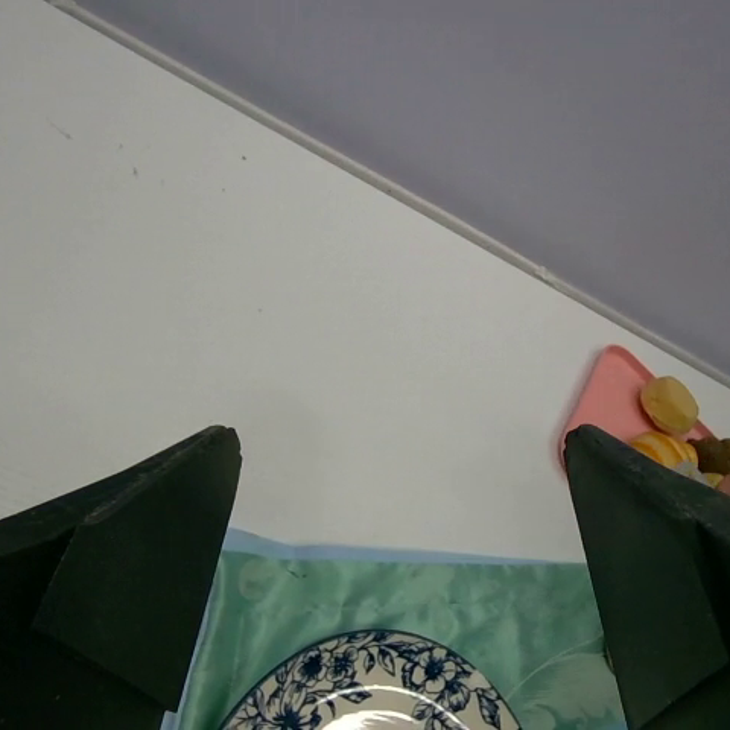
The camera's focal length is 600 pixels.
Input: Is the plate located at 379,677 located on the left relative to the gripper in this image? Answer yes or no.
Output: Yes
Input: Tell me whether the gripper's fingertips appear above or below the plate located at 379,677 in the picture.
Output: Above
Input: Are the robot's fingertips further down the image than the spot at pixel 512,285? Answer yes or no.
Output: Yes
